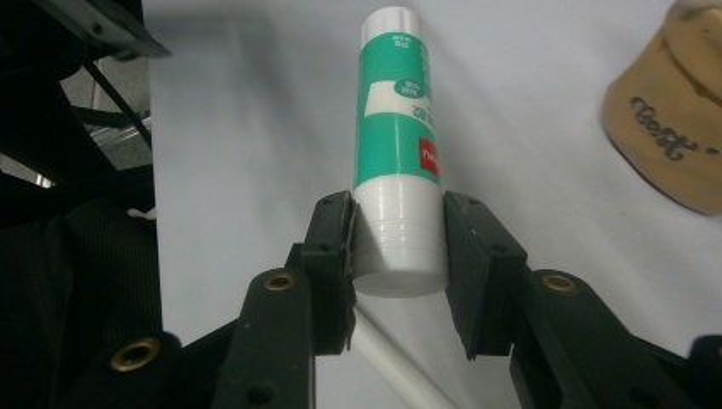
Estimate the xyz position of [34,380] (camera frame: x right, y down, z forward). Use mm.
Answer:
(-179, 97, 203)

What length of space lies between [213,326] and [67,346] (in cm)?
10.0

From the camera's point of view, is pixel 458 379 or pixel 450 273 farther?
pixel 458 379

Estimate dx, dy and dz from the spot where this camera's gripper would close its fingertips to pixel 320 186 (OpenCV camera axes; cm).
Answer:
(-3.2, -1.7, 10.2)

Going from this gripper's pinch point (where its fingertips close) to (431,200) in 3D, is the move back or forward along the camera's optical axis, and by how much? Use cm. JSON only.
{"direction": "back", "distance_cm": 3.2}

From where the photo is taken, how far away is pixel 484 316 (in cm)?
7.0

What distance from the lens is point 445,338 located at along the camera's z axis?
162mm

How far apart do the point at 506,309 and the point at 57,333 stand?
25.8cm

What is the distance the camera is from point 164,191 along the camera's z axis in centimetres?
23.9

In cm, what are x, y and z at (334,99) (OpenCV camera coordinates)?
(-1.7, -6.9, 24.5)

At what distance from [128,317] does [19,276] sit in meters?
0.071

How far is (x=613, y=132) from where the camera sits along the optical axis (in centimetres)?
18.1

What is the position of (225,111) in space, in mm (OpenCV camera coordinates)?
(-96, -66, 263)

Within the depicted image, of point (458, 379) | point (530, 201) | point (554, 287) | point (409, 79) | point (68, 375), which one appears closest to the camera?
point (554, 287)

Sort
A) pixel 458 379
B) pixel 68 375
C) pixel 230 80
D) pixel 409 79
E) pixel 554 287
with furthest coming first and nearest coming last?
pixel 230 80 > pixel 68 375 > pixel 458 379 > pixel 409 79 > pixel 554 287

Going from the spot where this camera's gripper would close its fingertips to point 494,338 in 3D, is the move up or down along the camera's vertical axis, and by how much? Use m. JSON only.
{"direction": "down", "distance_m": 0.020}

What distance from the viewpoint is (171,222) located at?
0.226 meters

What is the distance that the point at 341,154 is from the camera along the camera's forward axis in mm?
223

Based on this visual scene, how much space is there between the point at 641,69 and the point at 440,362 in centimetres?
15.0

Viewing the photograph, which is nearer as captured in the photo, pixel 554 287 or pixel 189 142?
pixel 554 287

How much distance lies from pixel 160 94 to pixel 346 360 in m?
0.248

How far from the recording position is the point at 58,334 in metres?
0.215

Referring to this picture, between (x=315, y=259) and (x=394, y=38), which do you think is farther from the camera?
(x=394, y=38)

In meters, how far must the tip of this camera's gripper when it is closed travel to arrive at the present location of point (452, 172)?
0.100

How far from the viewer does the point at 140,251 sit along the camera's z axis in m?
0.267

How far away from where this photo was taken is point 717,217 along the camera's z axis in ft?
0.532

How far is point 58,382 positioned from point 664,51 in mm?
329
